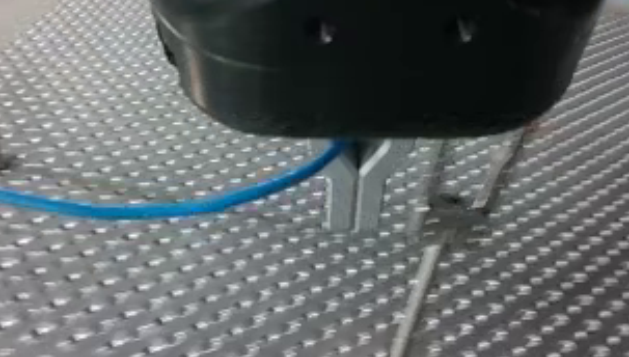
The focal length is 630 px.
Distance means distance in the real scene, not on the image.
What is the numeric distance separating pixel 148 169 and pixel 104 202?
0.046m

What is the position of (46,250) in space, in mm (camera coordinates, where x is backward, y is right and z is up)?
(-382, -163, -43)

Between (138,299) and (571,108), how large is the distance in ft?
1.460

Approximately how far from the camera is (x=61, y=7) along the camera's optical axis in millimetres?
646

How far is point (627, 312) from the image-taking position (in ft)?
1.320

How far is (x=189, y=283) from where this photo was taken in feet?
1.232

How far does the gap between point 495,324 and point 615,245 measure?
13.4 centimetres

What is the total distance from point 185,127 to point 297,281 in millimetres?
178

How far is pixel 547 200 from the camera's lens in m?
0.484

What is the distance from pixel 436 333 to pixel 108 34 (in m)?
0.430

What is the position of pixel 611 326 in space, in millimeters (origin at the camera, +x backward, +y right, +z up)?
(-391, 181, -91)

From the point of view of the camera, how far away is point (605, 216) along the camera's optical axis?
1.567ft

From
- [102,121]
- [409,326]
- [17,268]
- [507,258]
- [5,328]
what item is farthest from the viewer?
[102,121]

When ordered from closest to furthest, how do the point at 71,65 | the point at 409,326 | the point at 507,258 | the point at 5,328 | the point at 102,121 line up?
the point at 409,326 < the point at 5,328 < the point at 507,258 < the point at 102,121 < the point at 71,65

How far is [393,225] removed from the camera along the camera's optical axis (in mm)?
440

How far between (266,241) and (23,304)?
5.76 inches

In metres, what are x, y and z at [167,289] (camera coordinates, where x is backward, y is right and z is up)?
(-0.368, -0.086, -0.065)

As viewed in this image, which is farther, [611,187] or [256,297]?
[611,187]

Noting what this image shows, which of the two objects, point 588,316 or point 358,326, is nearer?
point 358,326

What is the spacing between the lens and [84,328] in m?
0.339

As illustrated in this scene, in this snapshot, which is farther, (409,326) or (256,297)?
(256,297)

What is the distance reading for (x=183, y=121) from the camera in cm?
50.7

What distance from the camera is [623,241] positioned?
1.500 feet
